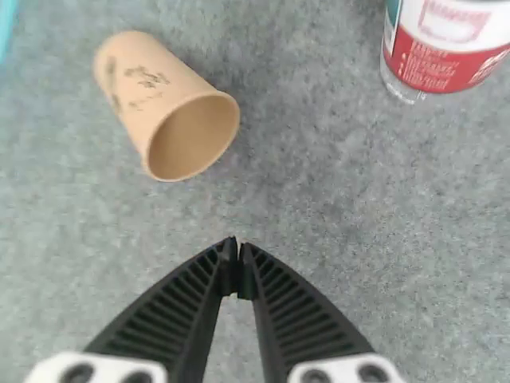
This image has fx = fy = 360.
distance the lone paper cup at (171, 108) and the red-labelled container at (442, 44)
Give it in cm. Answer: 13.8
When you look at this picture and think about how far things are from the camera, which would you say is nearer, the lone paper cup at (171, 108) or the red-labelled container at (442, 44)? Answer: red-labelled container
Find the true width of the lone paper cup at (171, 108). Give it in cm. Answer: 6.0
